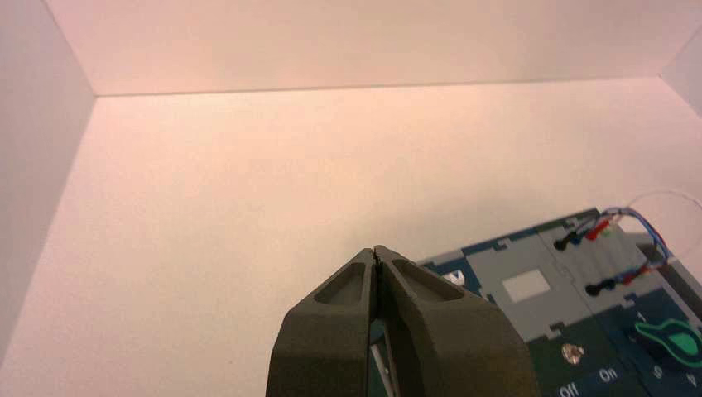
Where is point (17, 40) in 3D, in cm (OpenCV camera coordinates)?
(-39.5, -19.3, 42.4)

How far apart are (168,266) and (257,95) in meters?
0.33

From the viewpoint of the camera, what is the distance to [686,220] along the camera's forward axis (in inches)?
21.80

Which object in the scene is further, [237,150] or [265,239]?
[237,150]

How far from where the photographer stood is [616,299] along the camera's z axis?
1.233ft

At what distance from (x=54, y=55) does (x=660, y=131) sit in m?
1.01

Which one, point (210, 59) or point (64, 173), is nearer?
point (64, 173)

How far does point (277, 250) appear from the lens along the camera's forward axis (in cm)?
46.2

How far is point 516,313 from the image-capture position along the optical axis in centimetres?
35.8

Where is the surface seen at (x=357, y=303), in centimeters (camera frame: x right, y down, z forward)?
(0.2, 2.6, 8.9)

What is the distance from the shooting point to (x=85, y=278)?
0.42 m

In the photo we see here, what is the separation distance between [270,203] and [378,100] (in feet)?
0.93

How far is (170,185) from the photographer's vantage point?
0.50 metres

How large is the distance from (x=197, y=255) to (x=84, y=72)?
0.36 m

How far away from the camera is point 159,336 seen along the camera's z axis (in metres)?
0.39

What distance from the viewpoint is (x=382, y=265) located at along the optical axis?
0.12 meters

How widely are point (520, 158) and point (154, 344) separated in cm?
58.4

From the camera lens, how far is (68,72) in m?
0.51

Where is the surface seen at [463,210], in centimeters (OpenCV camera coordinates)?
(16.6, 1.3, 52.5)

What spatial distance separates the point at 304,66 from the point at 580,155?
1.634 ft

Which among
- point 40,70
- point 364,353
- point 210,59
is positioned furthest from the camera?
point 210,59

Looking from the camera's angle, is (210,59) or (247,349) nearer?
(247,349)

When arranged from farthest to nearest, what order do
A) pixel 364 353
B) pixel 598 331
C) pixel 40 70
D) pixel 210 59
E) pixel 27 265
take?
pixel 210 59, pixel 40 70, pixel 27 265, pixel 598 331, pixel 364 353
